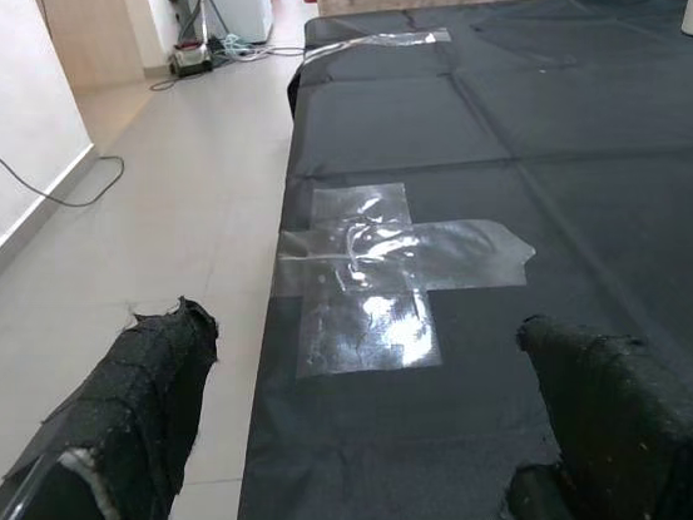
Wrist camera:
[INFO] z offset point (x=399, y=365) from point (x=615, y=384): 14.2 cm.
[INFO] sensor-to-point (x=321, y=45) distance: 64.0 cm.
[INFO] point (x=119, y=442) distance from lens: 6.4 cm.
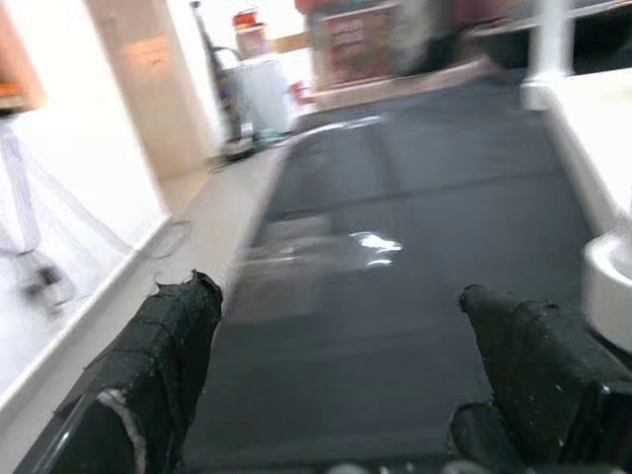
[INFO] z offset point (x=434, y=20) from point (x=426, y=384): 98.7 cm.
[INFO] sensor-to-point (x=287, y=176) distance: 54.0 cm.
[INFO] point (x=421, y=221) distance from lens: 34.8 cm.
